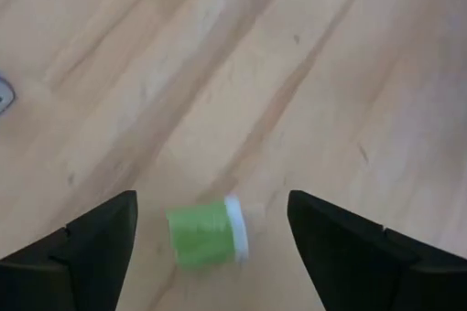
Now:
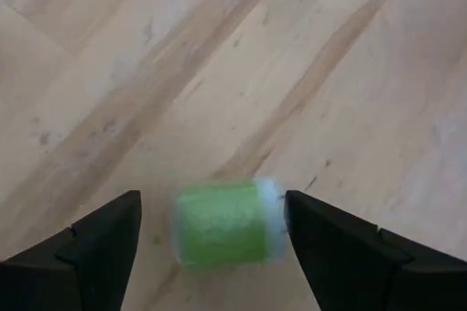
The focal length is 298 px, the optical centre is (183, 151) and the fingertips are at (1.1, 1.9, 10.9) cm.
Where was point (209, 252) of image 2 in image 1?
[196, 254]
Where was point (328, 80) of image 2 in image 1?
[280, 119]
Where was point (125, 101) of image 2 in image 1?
[129, 147]
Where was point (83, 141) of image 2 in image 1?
[100, 178]
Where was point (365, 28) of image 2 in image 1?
[306, 77]
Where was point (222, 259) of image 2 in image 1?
[206, 259]
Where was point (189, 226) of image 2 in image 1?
[180, 235]
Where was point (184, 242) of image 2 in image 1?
[177, 249]
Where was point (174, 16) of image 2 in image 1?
[161, 81]
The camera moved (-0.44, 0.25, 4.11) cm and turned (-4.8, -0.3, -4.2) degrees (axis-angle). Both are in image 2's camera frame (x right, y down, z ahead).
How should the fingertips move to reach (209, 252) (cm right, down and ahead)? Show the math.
Match in image 1: (196, 254)
Lens distortion: small
Without the rotation = (196, 254) rotated by (4.8, 0.3, 4.2) degrees = (191, 228)
Parallax in y = 228 - 252 = -24 px
Pixels from centre = 228 - 151 = 77 px
Depth = (focal length * move down - pixels from centre * move ahead) / parallax = (298 * 0.25 - 77 * 4.11) / (-24) = (74.5 - 316.47) / (-24) = -241.97 / (-24) = 10.1 cm
Right of the camera = (x - centre x) * depth / focal length = (209 - 183) * 10.1 / 298 = 0.9 cm
Down from the camera = (y - centre y) * depth / focal length = (252 - 151) * 10.1 / 298 = 3.4 cm
From the fingertips = (right, down, depth) - fingertips = (0.9, 3.4, 10.1) - (1.1, 1.9, 10.9) = (-0.2, 1.5, -0.8) cm
Is that point where the fingertips would close? maybe
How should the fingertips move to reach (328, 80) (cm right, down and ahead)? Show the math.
Match in image 1: (280, 119)
Lens distortion: small
Without the rotation = (280, 119) rotated by (4.8, 0.3, 4.2) degrees = (286, 101)
Parallax in x = 286 - 328 = -42 px
Pixels from centre = 286 - 183 = 103 px
Depth = (focal length * move right - pixels from centre * move ahead) / parallax = (298 * (-0.44) - 103 * 4.11) / (-42) = (-131.12 - 423.33) / (-42) = -554.45 / (-42) = 13.2 cm
Right of the camera = (x - centre x) * depth / focal length = (328 - 183) * 13.2 / 298 = 6.4 cm
Down from the camera = (y - centre y) * depth / focal length = (80 - 151) * 13.2 / 298 = -3.1 cm
From the fingertips = (right, down, depth) - fingertips = (6.4, -3.1, 13.2) - (1.1, 1.9, 10.9) = (5.3, -5.0, 2.3) cm
Is that point where the fingertips would close? no
